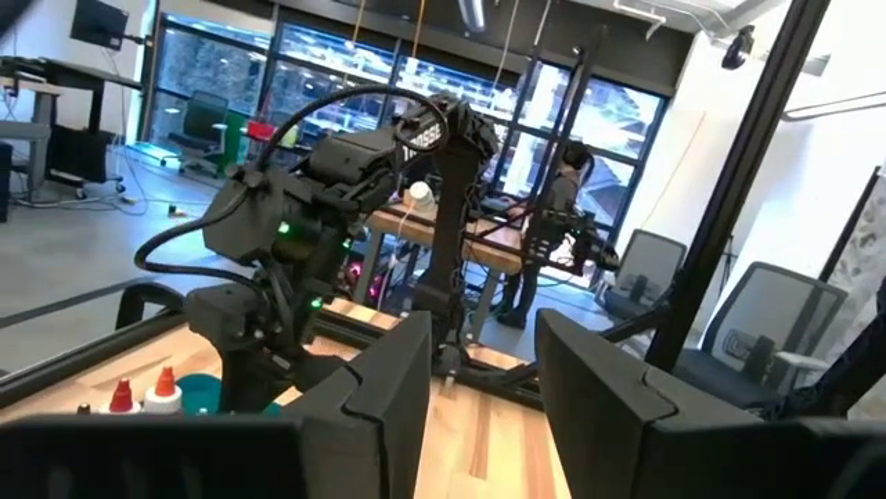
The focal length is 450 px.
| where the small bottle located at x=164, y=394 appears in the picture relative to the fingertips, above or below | Below. |
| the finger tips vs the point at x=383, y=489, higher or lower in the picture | Higher. |
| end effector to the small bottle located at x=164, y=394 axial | 22 centimetres. |
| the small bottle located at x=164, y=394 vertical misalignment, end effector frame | 19 centimetres down. |
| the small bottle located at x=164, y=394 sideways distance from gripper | 25 centimetres to the left. |
